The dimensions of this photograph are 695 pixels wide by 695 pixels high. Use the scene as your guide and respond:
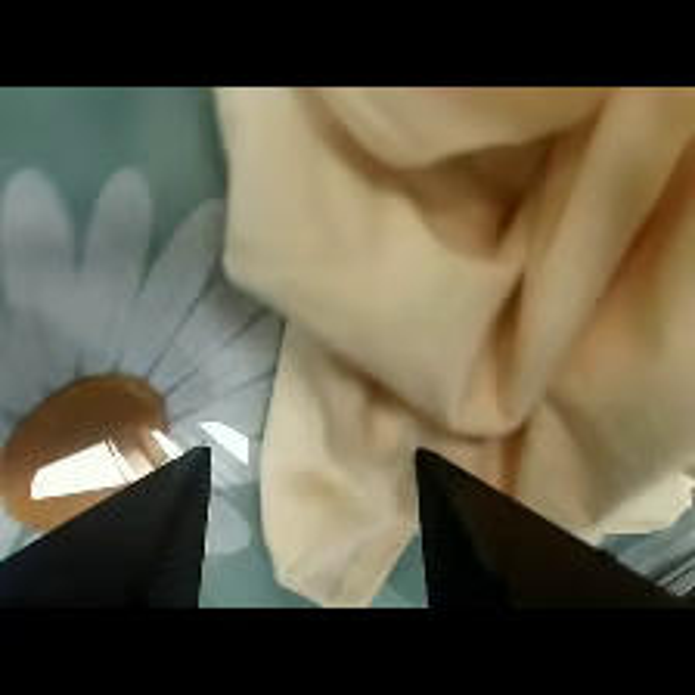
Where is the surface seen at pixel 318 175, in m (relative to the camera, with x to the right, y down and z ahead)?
(-0.001, -0.042, 0.170)

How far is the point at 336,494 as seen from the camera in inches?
8.77

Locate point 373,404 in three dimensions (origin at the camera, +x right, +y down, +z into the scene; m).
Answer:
(0.014, 0.013, 0.214)

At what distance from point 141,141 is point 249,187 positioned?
0.025 meters

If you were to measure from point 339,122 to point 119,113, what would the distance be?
0.051 meters

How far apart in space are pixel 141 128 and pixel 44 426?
0.063 meters

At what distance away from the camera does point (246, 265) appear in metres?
0.169

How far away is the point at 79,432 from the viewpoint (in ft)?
0.517

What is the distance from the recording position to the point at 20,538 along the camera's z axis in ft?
0.519

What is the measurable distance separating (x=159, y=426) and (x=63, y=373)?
0.028m

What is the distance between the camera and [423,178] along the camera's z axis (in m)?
0.191

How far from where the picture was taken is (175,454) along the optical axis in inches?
6.98

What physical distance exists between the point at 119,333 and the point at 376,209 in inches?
2.79

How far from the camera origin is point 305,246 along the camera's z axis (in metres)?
0.176

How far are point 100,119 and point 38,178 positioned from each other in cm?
1.6

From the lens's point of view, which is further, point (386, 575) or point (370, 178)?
point (386, 575)

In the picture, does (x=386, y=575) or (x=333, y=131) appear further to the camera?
(x=386, y=575)

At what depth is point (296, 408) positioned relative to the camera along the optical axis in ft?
0.649

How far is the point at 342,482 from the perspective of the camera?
0.222 m

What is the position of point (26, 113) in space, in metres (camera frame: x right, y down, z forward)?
(-0.051, -0.042, 0.128)
